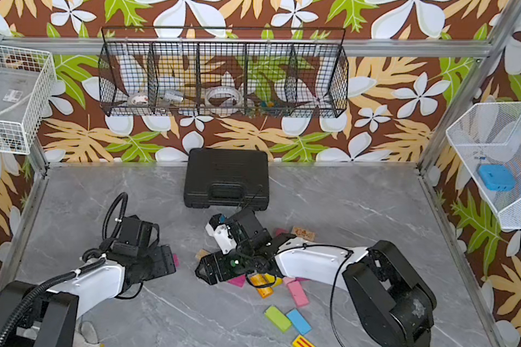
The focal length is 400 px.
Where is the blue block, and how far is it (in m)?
(303, 326), 0.906 m
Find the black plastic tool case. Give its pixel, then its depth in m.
(236, 178), 1.144 m
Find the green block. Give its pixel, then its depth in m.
(276, 317), 0.917 m
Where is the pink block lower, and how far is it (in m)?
(300, 299), 0.942 m
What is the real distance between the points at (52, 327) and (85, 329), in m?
0.46
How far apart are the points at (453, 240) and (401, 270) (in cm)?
67.7
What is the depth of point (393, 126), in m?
1.16
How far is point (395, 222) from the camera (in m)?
1.10
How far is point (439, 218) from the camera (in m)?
1.16
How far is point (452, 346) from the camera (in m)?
0.89
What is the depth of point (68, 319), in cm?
48.5
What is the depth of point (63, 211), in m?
1.12
